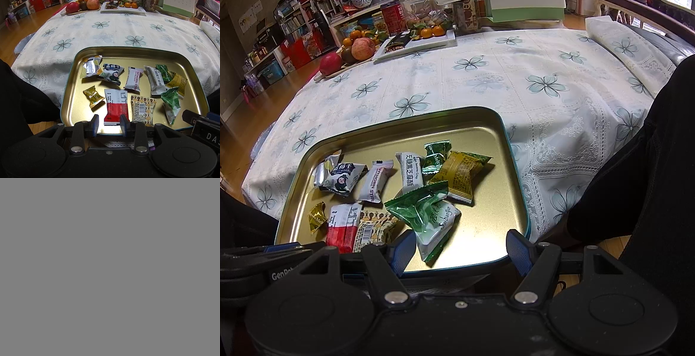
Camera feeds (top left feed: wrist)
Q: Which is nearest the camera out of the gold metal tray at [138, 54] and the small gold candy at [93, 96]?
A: The small gold candy
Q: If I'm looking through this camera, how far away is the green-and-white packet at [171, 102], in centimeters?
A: 18.6 cm
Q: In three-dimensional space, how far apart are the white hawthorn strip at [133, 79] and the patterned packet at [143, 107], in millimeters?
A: 69 mm
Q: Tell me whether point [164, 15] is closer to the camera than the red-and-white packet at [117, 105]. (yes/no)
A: No
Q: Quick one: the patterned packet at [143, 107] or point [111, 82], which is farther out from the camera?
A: Point [111, 82]
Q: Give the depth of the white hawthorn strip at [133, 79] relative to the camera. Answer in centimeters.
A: 23.4 cm
